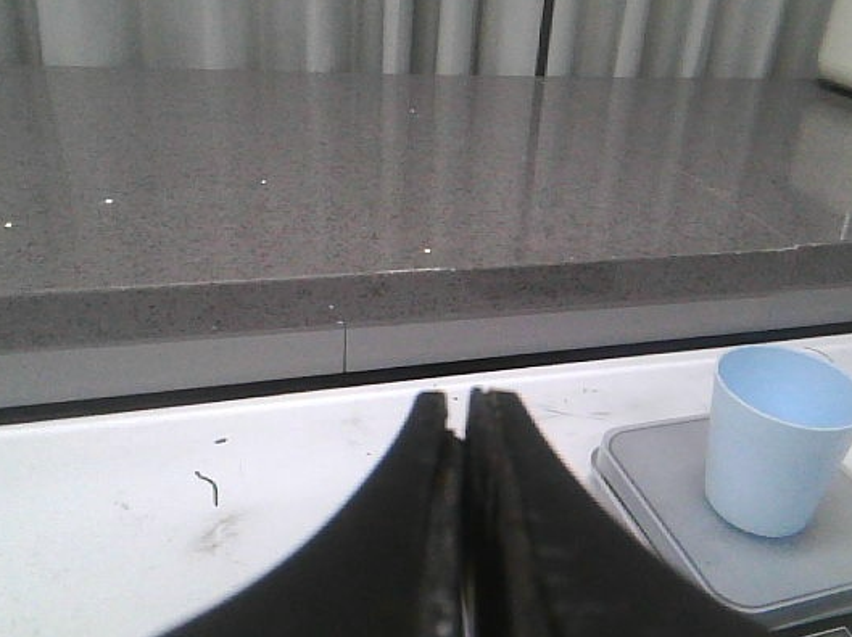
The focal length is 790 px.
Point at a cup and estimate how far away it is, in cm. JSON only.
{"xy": [786, 436], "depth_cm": 38.6}
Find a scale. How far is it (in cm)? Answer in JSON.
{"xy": [847, 589], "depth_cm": 40.3}
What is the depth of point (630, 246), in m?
0.632
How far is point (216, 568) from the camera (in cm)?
43.4
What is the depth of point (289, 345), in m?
0.573
